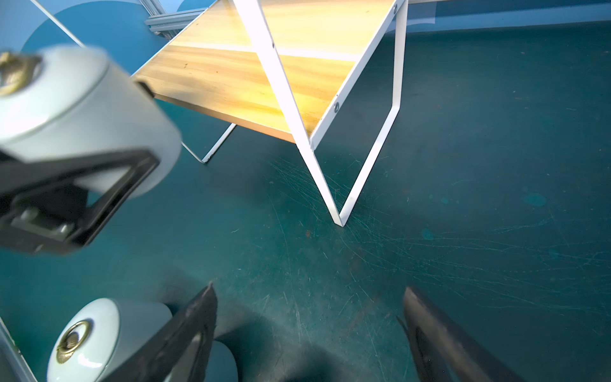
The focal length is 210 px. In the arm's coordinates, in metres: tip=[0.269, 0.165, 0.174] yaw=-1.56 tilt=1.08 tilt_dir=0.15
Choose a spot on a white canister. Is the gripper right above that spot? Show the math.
White canister: at (81, 110)
Spot straight below the gripper: (345, 326)
Offset right in the picture: about -0.114 m
Offset up in the picture: about 0.086 m
Picture right, in the arm's axes = (cos(yaw), sin(yaw)) = (cos(-1.56), sin(-1.56)) = (0.011, -1.000)
Picture up, in the arm's axes = (-sin(yaw), cos(yaw)) = (1.000, 0.011)
Move = offset right * picture right + offset up * picture up = -0.114 * (0.011, -1.000) + 0.086 * (1.000, 0.011) = (0.085, 0.115) m
Goal = tip + move = (0.269, 0.165) + (0.085, 0.115) = (0.354, 0.280) m
Distance to move = sqrt(0.085^2 + 0.115^2) = 0.143 m
Lined up (within 0.02 m)? 0.143 >= 0.02, so no
